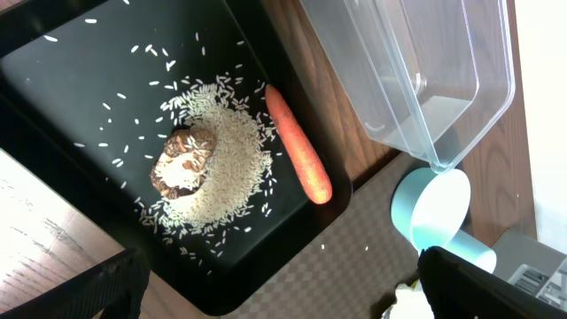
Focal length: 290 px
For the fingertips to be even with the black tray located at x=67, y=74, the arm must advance 5.2 in.
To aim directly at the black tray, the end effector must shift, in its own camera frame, up.
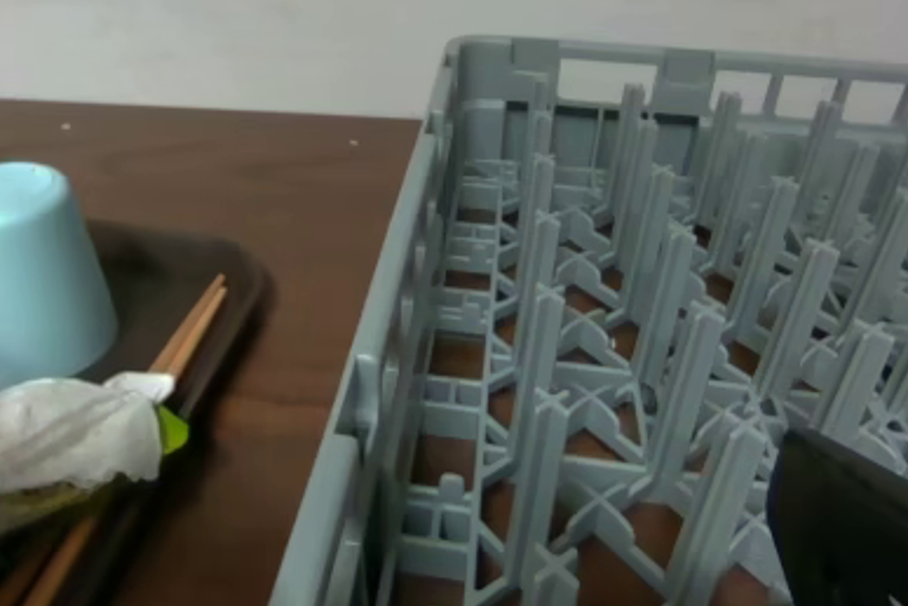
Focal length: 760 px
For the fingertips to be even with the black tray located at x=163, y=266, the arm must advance 11.9 in.
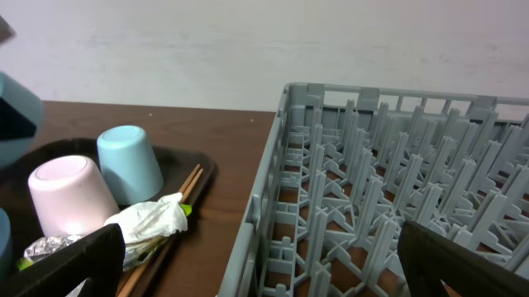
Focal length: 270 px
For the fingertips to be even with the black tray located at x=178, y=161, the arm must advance 12.1 in.
